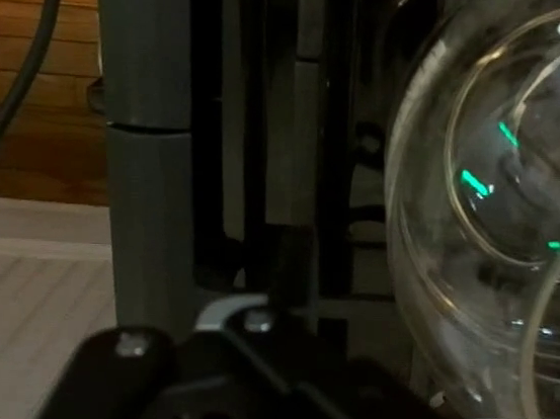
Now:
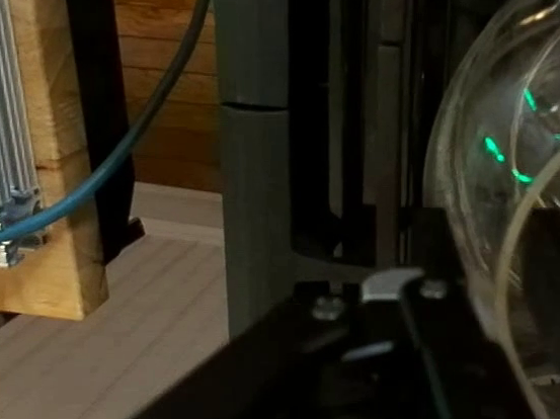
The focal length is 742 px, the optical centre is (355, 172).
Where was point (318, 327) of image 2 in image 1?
on the gripper
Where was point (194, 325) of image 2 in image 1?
[28, 350]
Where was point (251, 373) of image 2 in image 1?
on the gripper
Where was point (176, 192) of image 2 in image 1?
out of view
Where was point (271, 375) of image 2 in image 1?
on the gripper
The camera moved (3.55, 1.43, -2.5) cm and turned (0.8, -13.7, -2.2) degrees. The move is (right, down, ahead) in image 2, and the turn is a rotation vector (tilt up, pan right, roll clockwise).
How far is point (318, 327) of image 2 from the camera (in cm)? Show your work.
Same point in image 1: it moves with the camera, so can't triangulate
Depth ≈ 11.5 cm
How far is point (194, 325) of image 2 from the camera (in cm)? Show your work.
Same point in image 1: (28, 350)
Lens distortion: small
With the camera's turn undone = (28, 350) rotated by (-0.8, 13.7, 2.2) degrees = (216, 339)
Parallax in x = 216 - 194 = 22 px
Pixels from centre = 216 - 355 = -139 px
Depth = (focal length · move right - pixels from centre · move ahead) / parallax = (742 · 3.55 - (-139) · (-2.5)) / 22 = (2634.1 - 347.5) / 22 = 2286.6 / 22 = 103.9 cm
